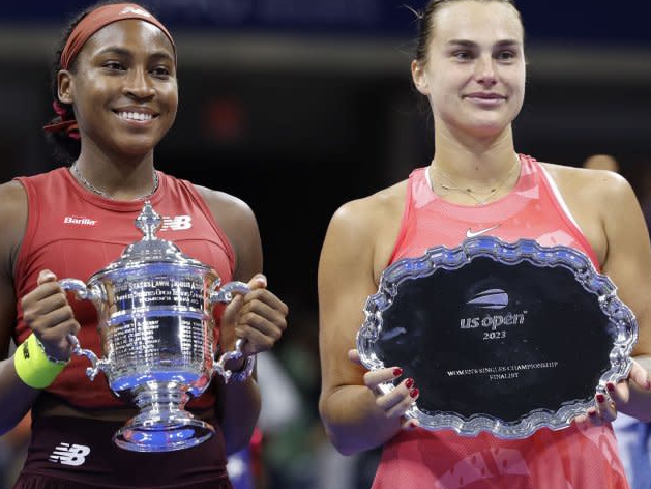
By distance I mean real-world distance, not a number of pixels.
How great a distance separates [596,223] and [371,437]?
58 cm

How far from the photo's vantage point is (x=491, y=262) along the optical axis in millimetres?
4662

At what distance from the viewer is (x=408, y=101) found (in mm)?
19252

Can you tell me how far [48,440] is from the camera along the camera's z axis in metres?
4.95

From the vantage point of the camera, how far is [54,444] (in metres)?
4.94

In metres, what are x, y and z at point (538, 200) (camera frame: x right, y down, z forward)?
(0.40, -0.08, 5.01)

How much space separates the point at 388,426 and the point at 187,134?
618 inches

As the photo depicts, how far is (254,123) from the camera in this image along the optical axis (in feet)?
67.8

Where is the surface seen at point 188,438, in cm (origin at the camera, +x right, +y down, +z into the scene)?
(-24, 34, 468)

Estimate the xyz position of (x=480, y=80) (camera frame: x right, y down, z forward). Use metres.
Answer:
(0.29, -0.31, 4.97)

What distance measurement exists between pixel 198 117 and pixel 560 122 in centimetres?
275

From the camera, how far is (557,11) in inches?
695

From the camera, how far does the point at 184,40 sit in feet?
56.0

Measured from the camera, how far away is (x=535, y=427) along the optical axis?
4.62 m

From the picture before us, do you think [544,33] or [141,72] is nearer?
[141,72]

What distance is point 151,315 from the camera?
4.59 m

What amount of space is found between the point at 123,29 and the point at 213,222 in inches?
17.7

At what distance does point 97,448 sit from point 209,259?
450mm

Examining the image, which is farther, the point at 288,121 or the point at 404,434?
the point at 288,121

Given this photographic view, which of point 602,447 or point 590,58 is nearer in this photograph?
point 602,447

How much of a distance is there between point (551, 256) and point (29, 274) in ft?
3.30
